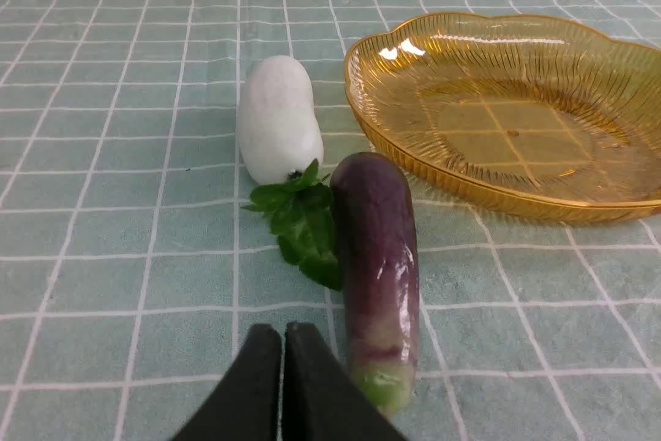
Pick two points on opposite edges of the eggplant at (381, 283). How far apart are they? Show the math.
Physical span ≈ 3.3 cm
Endpoints: (342, 287), (418, 280)
Span in the image = sqrt((418 - 342)^2 + (287 - 280)^2) = 76 px
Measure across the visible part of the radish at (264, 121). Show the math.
Physical span ≈ 4.4 cm
Endpoints: (236, 127), (313, 112)
Span in the image = sqrt((313 - 236)^2 + (127 - 112)^2) = 78 px
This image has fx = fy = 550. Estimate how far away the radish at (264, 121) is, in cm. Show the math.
Depth = focal length * physical span / span in the image = 550 * 4.4 / 78 = 31.0 cm
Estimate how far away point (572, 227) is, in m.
0.316
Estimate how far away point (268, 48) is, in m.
0.486
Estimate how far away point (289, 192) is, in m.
0.285
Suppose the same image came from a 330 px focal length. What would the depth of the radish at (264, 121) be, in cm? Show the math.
Depth = focal length * physical span / span in the image = 330 * 4.4 / 78 = 18.6 cm
